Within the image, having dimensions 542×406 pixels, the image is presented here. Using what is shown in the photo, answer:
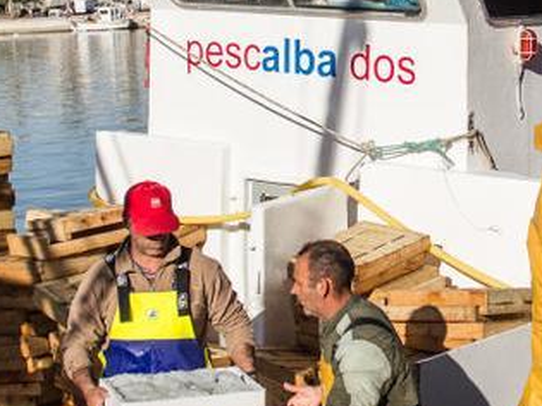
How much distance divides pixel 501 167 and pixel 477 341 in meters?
2.01

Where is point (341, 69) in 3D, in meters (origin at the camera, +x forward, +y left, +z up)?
(8.97, -0.41, 0.77)

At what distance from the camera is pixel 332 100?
29.6ft

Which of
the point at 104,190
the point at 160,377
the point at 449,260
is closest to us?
the point at 160,377

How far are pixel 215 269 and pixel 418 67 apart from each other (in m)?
2.78

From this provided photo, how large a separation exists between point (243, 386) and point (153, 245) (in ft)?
2.72

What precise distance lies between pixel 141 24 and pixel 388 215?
2488 mm

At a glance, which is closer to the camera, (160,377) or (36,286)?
(160,377)

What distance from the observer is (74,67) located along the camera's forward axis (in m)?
64.9

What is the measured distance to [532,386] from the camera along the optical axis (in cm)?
512

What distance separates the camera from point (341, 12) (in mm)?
8959

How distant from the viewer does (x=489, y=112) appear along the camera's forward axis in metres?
8.67

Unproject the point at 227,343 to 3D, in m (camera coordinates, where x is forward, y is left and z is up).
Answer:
(6.35, 0.18, -0.58)

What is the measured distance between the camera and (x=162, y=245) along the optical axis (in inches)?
242

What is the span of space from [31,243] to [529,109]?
2.95m

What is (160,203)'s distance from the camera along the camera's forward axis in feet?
19.8

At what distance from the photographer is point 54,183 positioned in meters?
29.3

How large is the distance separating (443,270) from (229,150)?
1828 millimetres

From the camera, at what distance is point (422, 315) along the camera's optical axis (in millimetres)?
7312

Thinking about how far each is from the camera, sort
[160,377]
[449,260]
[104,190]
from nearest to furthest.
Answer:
1. [160,377]
2. [449,260]
3. [104,190]

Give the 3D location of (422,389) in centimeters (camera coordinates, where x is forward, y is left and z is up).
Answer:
(651, -64, -79)

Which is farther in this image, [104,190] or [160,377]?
[104,190]
